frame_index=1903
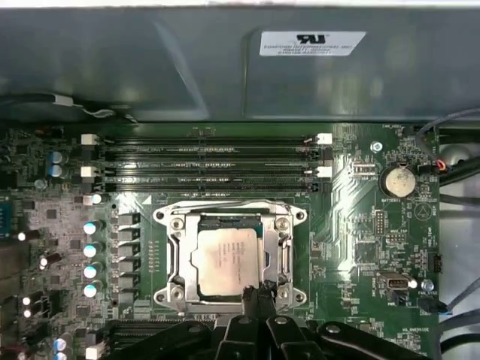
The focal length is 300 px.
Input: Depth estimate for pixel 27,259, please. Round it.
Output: 20 cm
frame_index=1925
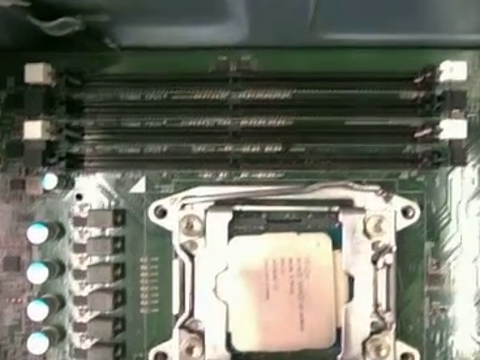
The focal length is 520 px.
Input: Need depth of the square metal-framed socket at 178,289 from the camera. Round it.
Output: 19 cm
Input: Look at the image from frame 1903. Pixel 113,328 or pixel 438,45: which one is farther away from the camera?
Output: pixel 113,328
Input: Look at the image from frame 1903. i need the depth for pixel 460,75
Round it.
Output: 12 cm
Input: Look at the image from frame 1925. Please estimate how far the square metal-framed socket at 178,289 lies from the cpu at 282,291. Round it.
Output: 4 cm
